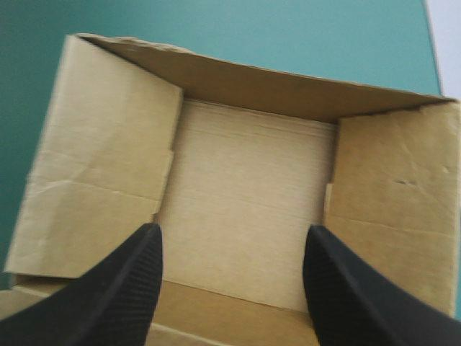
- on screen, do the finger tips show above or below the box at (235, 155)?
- below
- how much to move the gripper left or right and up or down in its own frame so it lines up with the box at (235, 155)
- right: 0.004 meters and down: 0.051 meters
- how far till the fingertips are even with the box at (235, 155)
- 0.227 meters
